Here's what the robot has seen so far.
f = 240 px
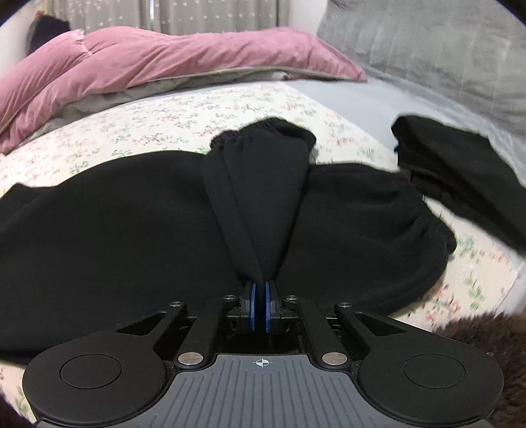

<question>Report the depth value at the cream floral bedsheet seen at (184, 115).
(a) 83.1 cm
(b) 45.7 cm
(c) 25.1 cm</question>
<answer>(b)</answer>
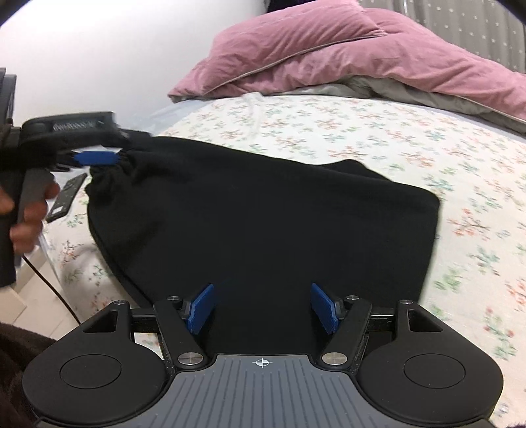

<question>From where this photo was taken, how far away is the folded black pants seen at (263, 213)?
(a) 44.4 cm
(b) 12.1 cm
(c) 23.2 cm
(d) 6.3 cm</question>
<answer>(c)</answer>
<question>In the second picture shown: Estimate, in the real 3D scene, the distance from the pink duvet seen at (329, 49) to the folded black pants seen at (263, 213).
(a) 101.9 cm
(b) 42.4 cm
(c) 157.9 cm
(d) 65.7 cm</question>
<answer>(d)</answer>
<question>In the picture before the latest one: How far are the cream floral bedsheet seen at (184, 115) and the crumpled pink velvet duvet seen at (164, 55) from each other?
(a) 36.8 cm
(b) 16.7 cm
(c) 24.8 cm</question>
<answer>(a)</answer>
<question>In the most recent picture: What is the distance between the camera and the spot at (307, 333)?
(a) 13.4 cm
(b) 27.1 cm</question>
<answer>(a)</answer>
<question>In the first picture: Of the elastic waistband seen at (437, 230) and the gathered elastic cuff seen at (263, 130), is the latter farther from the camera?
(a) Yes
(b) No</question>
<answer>(a)</answer>
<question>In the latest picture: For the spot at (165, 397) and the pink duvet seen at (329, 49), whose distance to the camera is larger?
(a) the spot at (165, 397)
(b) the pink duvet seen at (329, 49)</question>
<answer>(b)</answer>
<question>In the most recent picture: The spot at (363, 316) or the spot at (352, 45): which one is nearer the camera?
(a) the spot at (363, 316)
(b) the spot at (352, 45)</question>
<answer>(a)</answer>
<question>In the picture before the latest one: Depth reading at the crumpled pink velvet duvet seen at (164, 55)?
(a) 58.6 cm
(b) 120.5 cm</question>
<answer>(a)</answer>
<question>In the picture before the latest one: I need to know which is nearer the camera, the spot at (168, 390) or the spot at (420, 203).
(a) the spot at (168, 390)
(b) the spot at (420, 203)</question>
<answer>(a)</answer>
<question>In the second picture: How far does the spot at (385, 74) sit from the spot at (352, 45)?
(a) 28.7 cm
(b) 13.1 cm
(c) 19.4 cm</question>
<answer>(b)</answer>
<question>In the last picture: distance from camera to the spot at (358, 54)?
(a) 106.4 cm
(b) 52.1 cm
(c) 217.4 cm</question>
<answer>(b)</answer>
